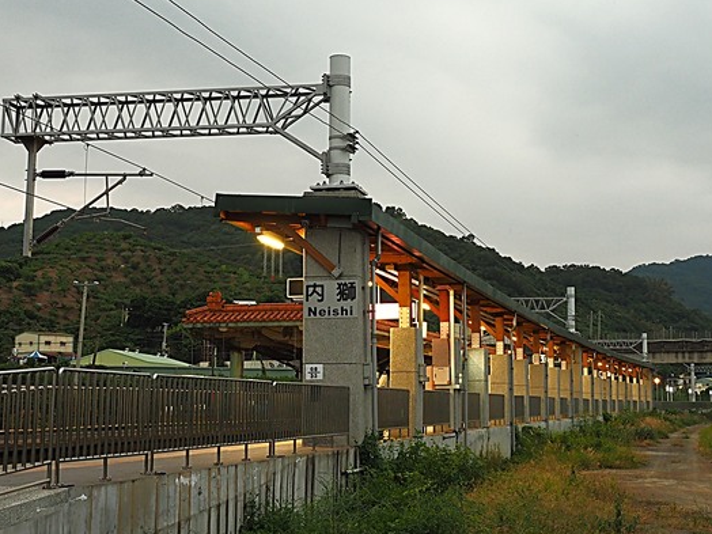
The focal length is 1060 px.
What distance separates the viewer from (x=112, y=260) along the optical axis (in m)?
69.4

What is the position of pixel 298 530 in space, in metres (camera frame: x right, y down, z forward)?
(-0.68, 3.12, 12.54)

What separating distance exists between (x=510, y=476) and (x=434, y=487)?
5.55m

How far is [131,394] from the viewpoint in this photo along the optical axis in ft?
31.7

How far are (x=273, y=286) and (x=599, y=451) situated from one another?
25350mm

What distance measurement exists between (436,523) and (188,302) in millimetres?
46545

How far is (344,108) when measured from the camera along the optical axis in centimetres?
1973

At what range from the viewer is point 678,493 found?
23.6 metres

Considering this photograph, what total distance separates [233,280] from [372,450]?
47432mm

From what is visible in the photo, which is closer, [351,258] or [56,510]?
[56,510]

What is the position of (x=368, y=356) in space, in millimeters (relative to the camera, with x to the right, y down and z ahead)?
(212, 1467, 17277)

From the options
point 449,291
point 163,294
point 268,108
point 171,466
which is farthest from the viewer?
point 163,294

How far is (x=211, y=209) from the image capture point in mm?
17556

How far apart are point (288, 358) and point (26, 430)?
25845mm

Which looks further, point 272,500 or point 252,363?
point 252,363

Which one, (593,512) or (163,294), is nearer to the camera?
(593,512)

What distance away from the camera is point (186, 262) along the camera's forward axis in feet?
240

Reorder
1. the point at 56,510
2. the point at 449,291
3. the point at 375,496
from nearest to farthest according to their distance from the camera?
the point at 56,510 < the point at 375,496 < the point at 449,291

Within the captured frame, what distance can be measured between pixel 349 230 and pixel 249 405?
5.44m

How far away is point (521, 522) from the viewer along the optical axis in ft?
49.3

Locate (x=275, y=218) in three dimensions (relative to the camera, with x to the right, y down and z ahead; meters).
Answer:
(-1.31, -0.79, 17.19)

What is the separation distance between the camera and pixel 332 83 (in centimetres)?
1980

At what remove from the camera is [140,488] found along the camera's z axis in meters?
9.83
